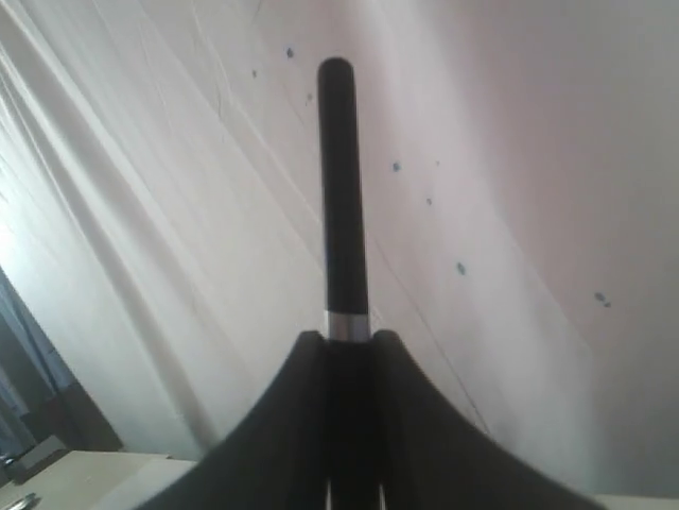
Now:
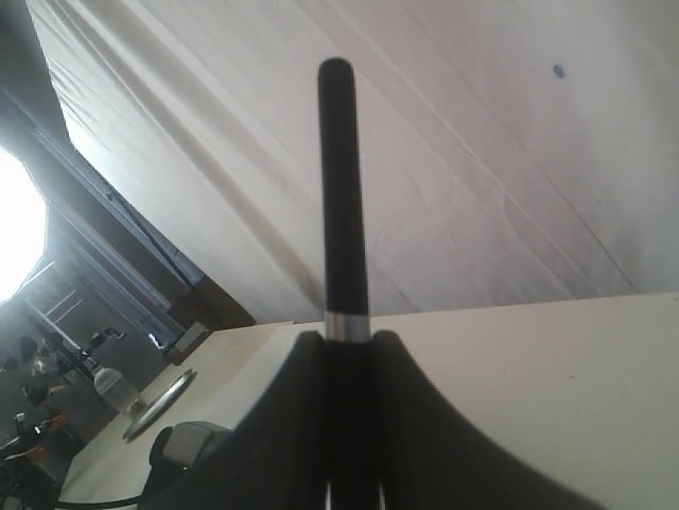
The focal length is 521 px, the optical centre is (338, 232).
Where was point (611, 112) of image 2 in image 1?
[501, 311]
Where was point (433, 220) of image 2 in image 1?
hidden
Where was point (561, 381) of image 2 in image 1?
out of view
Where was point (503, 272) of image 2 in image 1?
hidden
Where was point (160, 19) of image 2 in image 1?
[110, 130]
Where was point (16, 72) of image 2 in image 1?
out of view
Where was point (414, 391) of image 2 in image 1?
on the gripper
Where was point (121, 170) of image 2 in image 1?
[18, 255]
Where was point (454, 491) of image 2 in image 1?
on the gripper
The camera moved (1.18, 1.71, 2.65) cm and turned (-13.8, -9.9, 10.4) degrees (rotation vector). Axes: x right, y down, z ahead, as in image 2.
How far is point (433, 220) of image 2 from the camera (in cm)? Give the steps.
Match in image 1: hidden, so can't triangulate
Depth by eye ≈ 63.0 cm
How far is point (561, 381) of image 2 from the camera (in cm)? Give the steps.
Match in image 1: out of view, so can't triangulate
Depth by eye ≈ 34.1 cm
